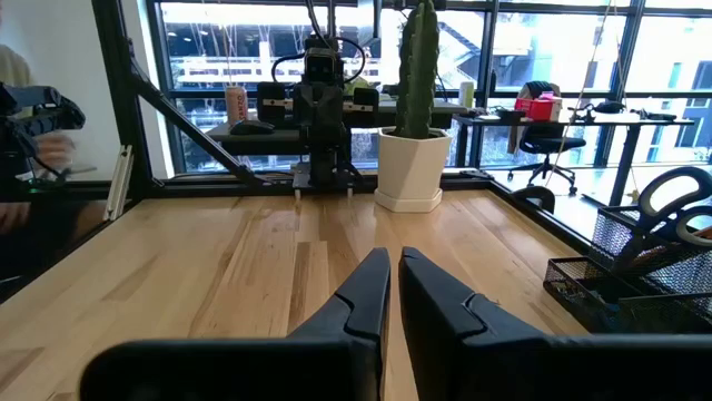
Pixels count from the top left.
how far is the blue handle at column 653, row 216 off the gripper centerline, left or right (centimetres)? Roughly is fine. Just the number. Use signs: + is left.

-27

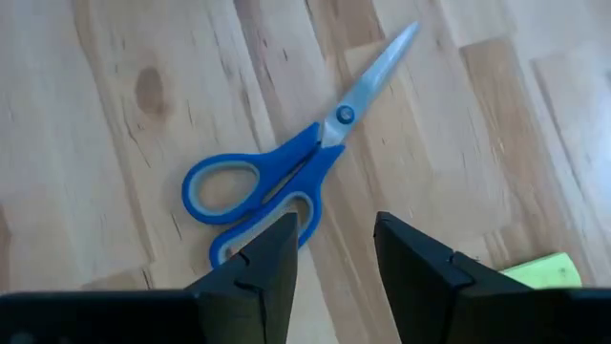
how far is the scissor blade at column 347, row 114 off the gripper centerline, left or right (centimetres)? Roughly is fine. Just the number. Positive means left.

-1

